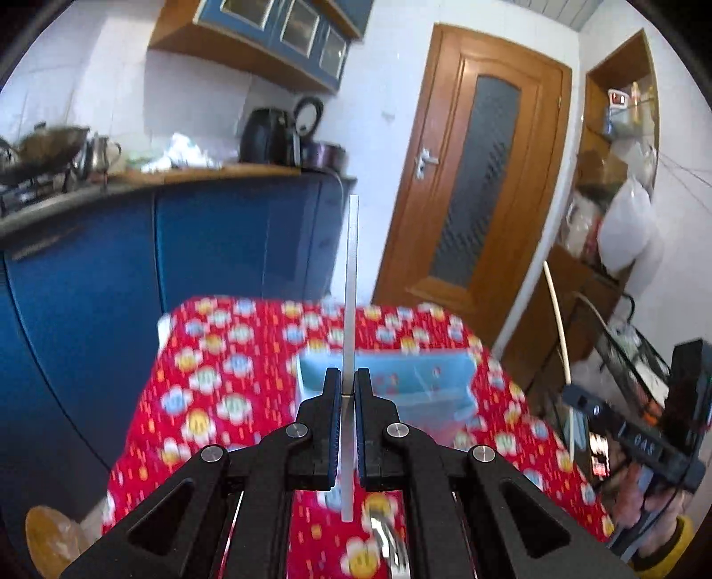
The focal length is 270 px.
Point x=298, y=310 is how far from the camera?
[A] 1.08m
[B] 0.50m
B
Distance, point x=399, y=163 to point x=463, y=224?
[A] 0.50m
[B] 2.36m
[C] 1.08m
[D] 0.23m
A
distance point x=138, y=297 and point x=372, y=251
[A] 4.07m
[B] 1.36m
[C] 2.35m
B
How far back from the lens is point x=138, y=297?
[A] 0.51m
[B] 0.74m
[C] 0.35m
A
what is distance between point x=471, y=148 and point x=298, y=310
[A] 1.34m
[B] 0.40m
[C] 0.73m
A
